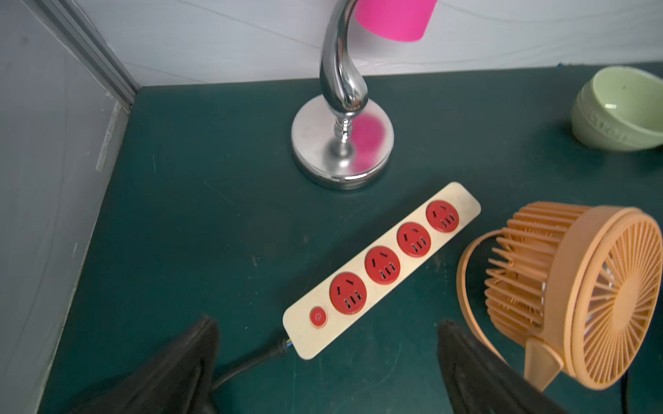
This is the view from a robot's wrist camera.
the power strip near column 330, row 308 overall length: 24.3 cm
range the power strip near column 330, row 308 to the orange desk fan near column 574, row 285: 17.8 cm
